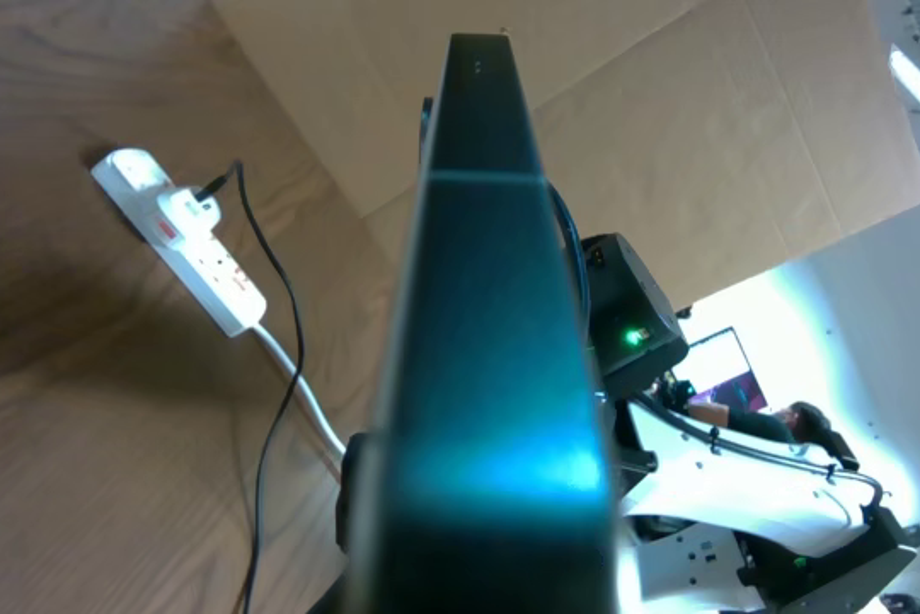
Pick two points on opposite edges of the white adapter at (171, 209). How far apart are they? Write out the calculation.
Physical size ≈ 20.2 cm
Opposite edges: (121, 150), (261, 315)
Size in the image = sqrt((261 - 121)^2 + (315 - 150)^2) = 216 px
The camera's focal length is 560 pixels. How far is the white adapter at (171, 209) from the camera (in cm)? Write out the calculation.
Depth = focal length * physical size / size in the image = 560 * 20.2 / 216 = 52.4 cm
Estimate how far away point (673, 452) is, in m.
0.314
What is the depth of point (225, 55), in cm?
81.6
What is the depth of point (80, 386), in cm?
41.3
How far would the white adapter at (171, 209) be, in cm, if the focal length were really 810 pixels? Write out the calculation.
Depth = focal length * physical size / size in the image = 810 * 20.2 / 216 = 75.8 cm
